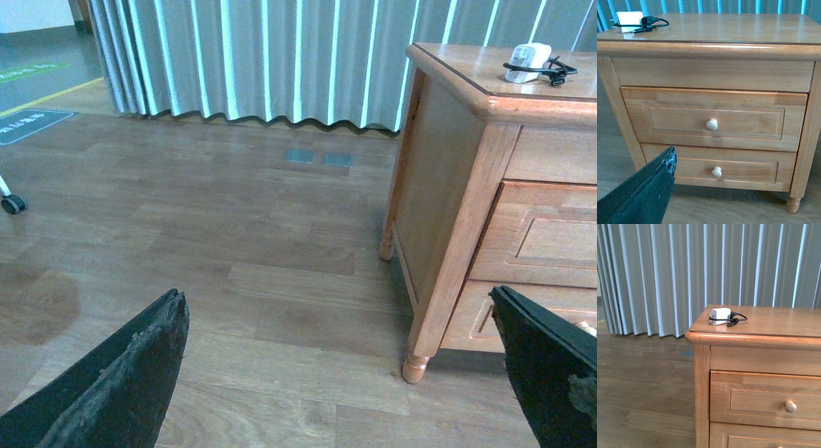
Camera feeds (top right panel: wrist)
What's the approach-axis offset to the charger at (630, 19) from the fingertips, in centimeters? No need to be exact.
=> 35cm
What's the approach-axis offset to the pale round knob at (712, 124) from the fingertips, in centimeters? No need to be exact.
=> 27cm
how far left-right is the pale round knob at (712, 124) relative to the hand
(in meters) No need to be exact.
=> 0.07m left
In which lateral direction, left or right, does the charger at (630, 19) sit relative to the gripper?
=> Left
